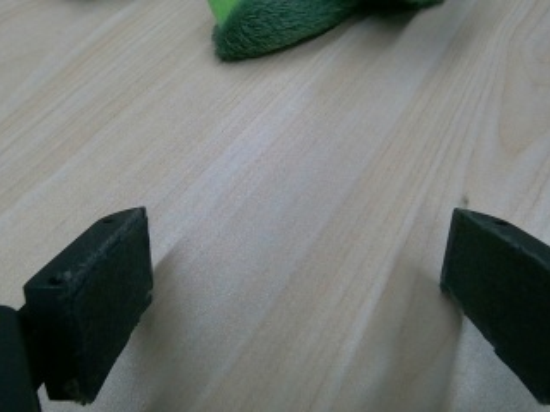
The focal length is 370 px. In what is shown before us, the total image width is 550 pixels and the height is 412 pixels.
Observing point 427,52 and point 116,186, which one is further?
point 427,52

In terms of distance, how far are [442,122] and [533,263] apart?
8.0 cm

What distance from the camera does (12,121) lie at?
128 millimetres

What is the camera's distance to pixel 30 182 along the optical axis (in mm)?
116

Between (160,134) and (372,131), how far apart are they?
0.07 meters

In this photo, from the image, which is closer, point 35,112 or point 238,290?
point 238,290

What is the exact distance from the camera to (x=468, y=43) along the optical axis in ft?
0.50

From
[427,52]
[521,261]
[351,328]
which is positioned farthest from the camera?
[427,52]

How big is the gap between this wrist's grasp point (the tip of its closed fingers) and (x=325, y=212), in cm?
1.1

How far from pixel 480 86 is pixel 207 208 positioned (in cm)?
11.1

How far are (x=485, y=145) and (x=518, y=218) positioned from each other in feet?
0.09

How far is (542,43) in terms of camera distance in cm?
15.3

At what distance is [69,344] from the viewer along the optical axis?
0.194 feet

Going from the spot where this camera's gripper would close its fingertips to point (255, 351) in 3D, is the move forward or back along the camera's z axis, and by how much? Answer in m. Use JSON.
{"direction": "back", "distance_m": 0.019}

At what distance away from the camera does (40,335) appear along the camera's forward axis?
0.194ft

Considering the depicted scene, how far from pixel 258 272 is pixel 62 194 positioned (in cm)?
6.6

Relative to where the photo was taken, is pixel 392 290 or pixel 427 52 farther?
pixel 427 52

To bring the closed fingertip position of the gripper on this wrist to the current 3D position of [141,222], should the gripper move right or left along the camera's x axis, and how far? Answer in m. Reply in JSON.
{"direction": "left", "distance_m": 0.036}

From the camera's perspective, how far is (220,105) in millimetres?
134

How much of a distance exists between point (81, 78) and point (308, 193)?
0.318 feet

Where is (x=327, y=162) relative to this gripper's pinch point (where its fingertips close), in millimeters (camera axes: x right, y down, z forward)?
(11, -22, 9)

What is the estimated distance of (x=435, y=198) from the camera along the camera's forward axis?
0.386 ft

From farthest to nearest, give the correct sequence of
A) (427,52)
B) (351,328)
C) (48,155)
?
(427,52) → (48,155) → (351,328)

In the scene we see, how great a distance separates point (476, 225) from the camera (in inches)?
3.09

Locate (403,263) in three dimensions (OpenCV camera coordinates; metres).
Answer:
(0.036, 0.016, 0.107)

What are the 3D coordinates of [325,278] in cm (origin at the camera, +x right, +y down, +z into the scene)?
(1.4, 2.0, 10.5)

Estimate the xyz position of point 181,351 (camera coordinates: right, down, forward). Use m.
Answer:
(-0.024, 0.037, 0.095)
